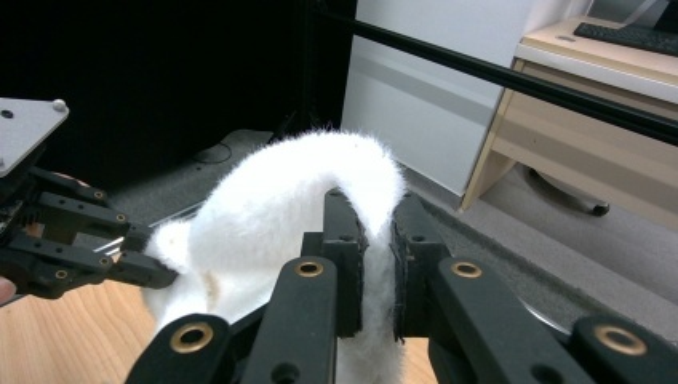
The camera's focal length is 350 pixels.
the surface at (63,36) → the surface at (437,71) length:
1.27 m.
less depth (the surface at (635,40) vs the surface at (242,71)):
The surface at (635,40).
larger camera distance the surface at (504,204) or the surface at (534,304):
The surface at (504,204).
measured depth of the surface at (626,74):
0.92 m.
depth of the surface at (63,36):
1.08 m.
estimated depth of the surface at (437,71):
1.33 m.
